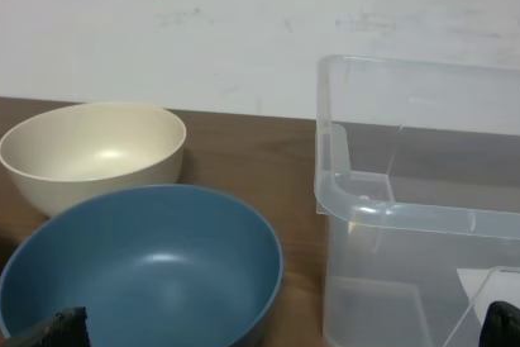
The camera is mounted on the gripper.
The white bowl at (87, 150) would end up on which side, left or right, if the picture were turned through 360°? left
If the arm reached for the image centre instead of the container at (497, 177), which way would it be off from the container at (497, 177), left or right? left
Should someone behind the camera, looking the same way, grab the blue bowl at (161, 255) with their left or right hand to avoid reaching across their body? left
